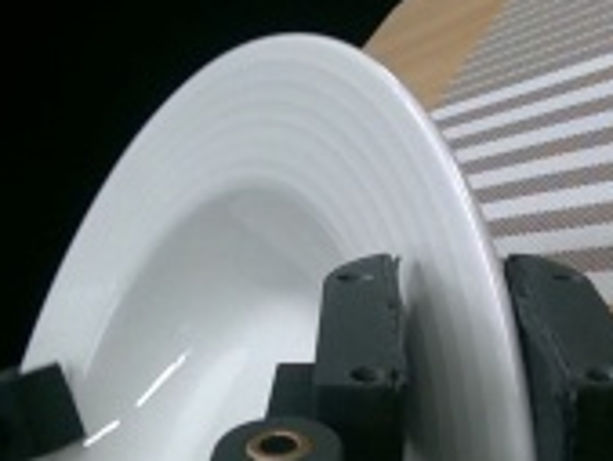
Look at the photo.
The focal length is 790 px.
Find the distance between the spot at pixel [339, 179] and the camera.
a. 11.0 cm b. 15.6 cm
b

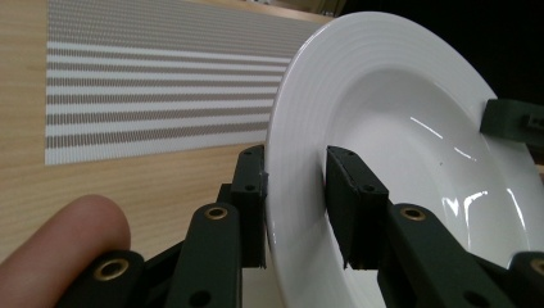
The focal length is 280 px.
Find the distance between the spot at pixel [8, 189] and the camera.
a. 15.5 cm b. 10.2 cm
a

